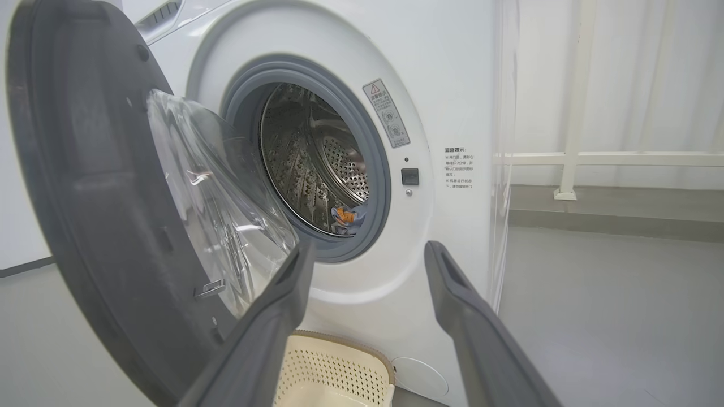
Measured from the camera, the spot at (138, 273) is 0.15 m away.
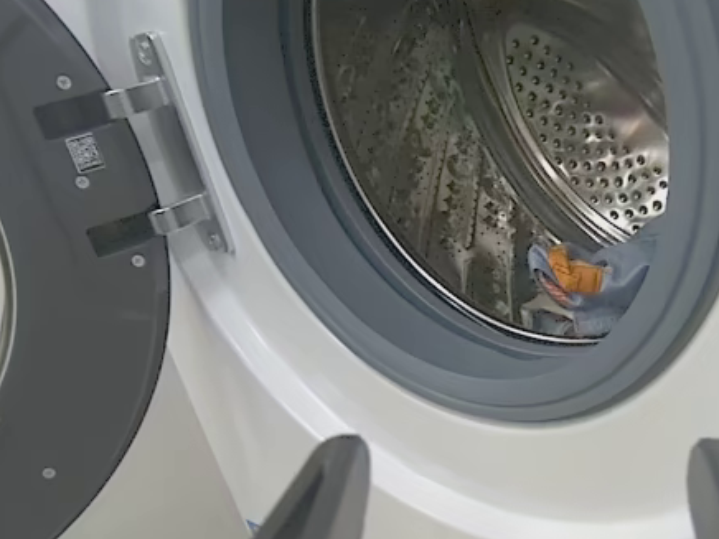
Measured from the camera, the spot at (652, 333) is 0.35 m away.
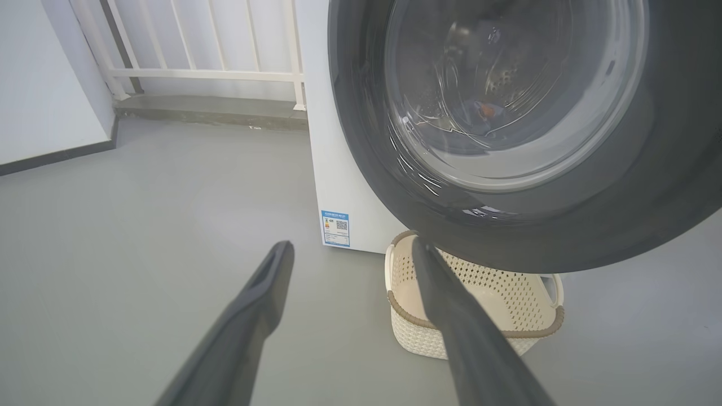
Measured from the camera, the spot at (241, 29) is 1.17 m away.
